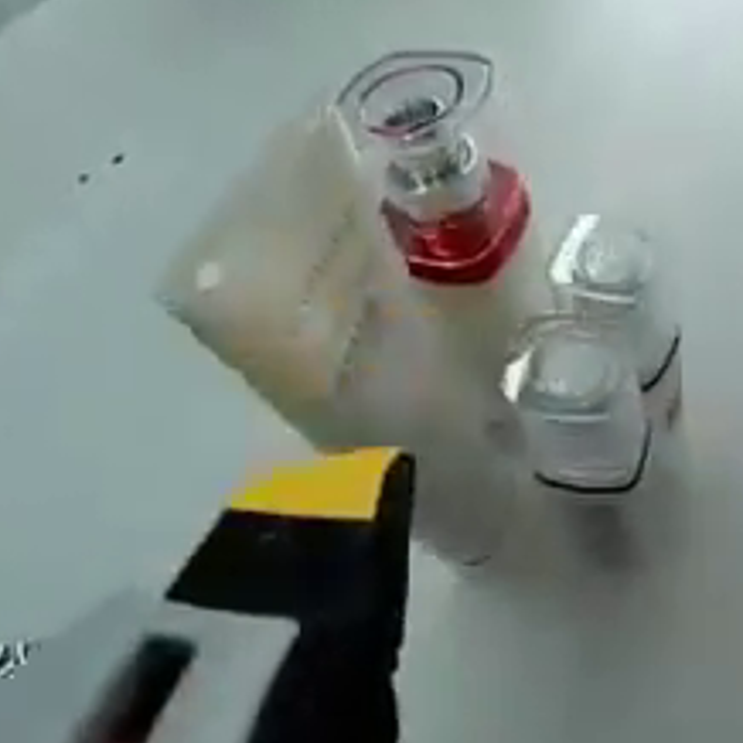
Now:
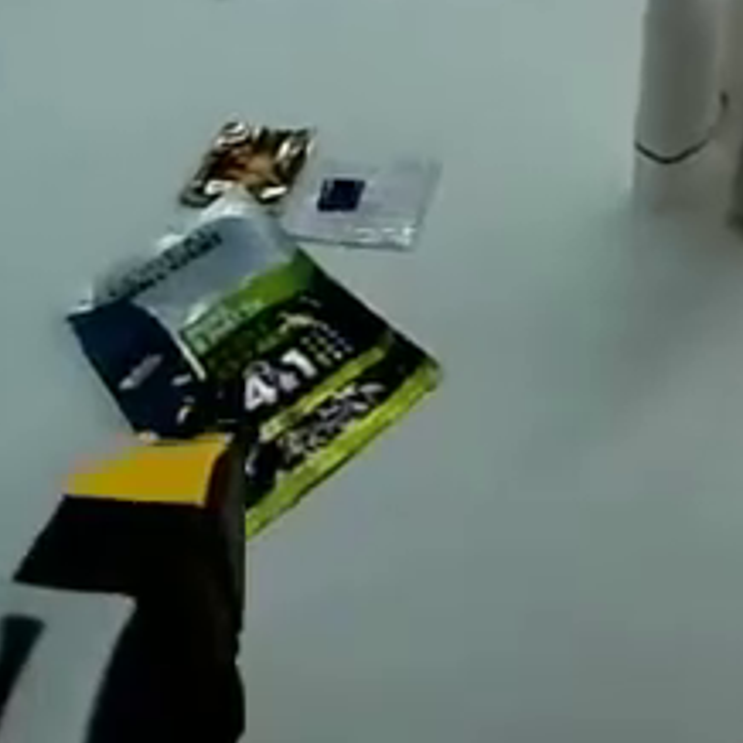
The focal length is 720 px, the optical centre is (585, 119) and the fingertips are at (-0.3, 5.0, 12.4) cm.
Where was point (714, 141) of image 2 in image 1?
[519, 522]
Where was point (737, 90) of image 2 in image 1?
[526, 484]
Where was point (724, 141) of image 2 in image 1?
[534, 518]
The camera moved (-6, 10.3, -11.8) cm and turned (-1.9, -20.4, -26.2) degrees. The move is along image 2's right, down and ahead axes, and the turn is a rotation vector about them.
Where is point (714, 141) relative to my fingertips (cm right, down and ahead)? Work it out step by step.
Same point in image 1: (519, 522)
Lens distortion: noticeable, but triangulation still works here
With the camera's turn undone = (519, 522) rotated by (1.9, 20.4, 26.2) degrees = (605, 476)
Shift in y = 476 - 141 = 335 px
Pixels from centre = 476 - 119 = 357 px
Depth = (focal length × move down - pixels from centre × move ahead) / shift = (720 × 10.3 - 357 × (-11.8)) / 335 = (7416 - (-4212.6)) / 335 = 11628.6 / 335 = 34.7 cm
Right of the camera = (x - centre x) × depth / focal length = (714 - 585) × 34.7 / 720 = 6.2 cm
Down from the camera = (y - centre y) × depth / focal length = (141 - 119) × 34.7 / 720 = 1.1 cm
Offset = (right, down, depth) - fingertips = (6.2, 1.1, 34.7) - (-0.3, 5.0, 12.4) = (6.5, -3.9, 22.3) cm
Between the fingers? no
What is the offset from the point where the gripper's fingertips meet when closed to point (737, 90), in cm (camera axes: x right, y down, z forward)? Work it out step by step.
Same point in image 1: (526, 484)
Lens distortion: noticeable, but triangulation still works here
With the camera's turn undone = (526, 484) rotated by (1.9, 20.4, 26.2) degrees = (627, 448)
Shift in y = 448 - 90 = 358 px
Pixels from centre = 448 - 119 = 329 px
Depth = (focal length × move down - pixels from centre × move ahead) / shift = (720 × 10.3 - 329 × (-11.8)) / 358 = (7416 - (-3882.2)) / 358 = 11298.2 / 358 = 31.6 cm
Right of the camera = (x - centre x) × depth / focal length = (737 - 585) × 31.6 / 720 = 6.7 cm
Down from the camera = (y - centre y) × depth / focal length = (90 - 119) × 31.6 / 720 = -1.3 cm
Offset = (right, down, depth) - fingertips = (6.7, -1.3, 31.6) - (-0.3, 5.0, 12.4) = (7.0, -6.3, 19.2) cm
Between the fingers? no
